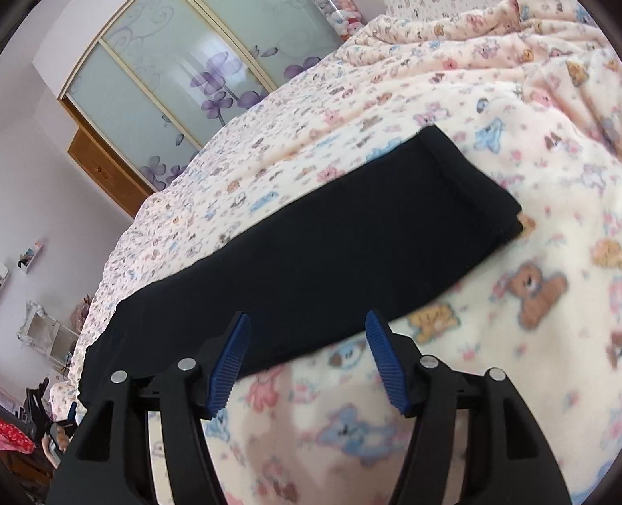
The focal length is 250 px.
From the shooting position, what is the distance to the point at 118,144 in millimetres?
1758

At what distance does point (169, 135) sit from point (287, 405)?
2.48 m

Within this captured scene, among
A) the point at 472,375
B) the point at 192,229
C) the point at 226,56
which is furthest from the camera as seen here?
the point at 226,56

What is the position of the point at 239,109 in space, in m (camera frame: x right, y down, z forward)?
(-0.622, -1.253, 1.823)

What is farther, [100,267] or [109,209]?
[109,209]

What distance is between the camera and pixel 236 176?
0.45 m

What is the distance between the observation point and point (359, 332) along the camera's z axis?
0.14 metres

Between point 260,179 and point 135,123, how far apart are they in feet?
7.64

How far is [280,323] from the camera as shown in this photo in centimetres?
17.6

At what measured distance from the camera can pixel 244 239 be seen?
278 millimetres

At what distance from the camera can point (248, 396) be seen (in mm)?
150

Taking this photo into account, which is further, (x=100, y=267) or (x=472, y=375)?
(x=100, y=267)

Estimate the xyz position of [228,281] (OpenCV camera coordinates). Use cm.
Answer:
(-8.8, 3.1, 25.3)

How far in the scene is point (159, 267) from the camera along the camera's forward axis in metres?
0.47

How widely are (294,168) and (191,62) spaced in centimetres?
208.6

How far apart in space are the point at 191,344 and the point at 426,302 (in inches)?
9.03

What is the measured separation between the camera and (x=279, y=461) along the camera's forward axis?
4.02 inches
